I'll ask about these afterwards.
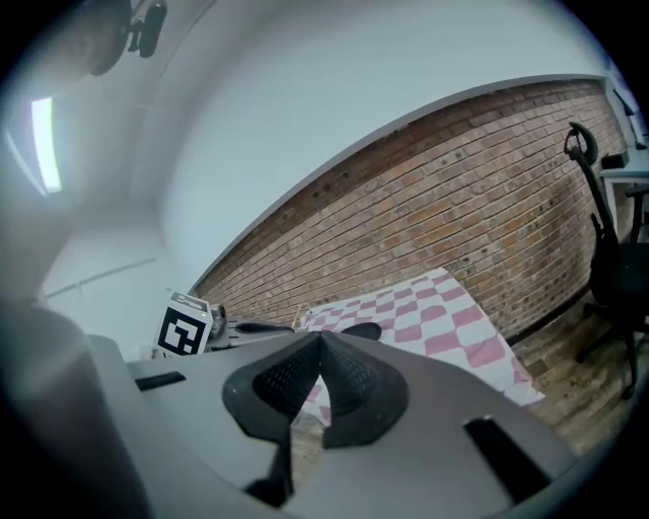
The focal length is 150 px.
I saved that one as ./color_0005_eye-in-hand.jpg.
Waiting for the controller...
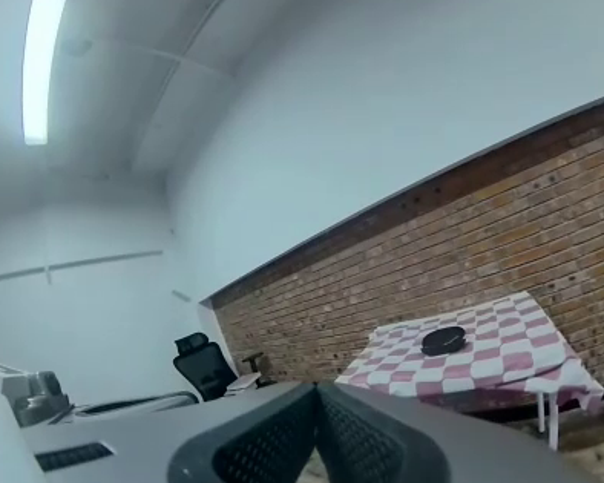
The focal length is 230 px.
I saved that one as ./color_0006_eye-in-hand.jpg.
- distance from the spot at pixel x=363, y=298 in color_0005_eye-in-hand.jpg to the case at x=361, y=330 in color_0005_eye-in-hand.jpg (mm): 329
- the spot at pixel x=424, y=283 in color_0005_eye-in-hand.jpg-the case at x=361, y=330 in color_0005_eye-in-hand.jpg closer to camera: case at x=361, y=330 in color_0005_eye-in-hand.jpg
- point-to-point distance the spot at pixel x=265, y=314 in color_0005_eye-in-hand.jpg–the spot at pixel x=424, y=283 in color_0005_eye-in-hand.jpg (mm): 1226
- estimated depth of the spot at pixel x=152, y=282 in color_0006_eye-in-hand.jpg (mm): 2340
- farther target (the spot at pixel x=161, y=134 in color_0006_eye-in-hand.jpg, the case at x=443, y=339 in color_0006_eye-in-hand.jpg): spot at pixel x=161, y=134 in color_0006_eye-in-hand.jpg
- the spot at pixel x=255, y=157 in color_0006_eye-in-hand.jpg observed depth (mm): 1705
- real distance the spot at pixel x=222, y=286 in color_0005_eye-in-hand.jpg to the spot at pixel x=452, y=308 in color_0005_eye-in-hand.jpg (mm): 1834
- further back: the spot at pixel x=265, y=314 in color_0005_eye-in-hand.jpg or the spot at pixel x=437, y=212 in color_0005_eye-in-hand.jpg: spot at pixel x=265, y=314 in color_0005_eye-in-hand.jpg
